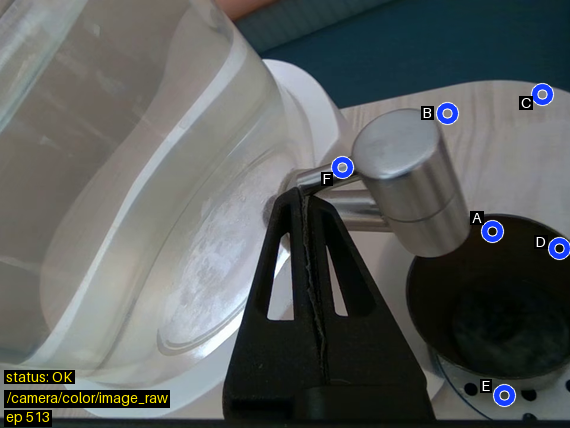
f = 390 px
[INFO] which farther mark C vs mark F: mark C
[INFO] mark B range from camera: 16.6 inches
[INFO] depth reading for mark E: 9.6 inches
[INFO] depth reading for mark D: 7.2 inches
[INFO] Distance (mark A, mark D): 1.2 inches
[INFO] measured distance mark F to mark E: 8.5 inches
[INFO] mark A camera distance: 8.1 inches
